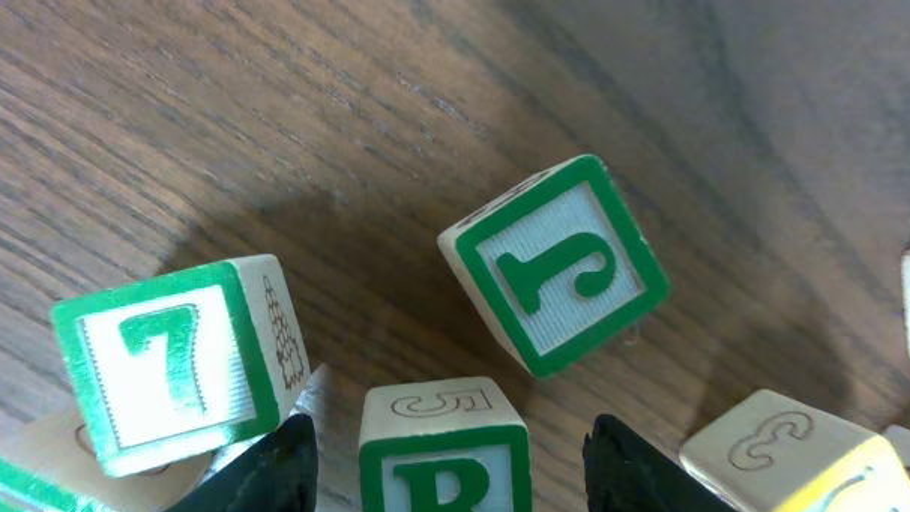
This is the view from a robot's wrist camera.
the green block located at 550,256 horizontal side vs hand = right
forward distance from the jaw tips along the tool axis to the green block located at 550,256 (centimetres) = 0.6
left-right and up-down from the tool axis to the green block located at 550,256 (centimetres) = right 1.8, up 3.8
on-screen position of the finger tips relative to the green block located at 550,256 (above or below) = below
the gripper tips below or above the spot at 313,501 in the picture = above
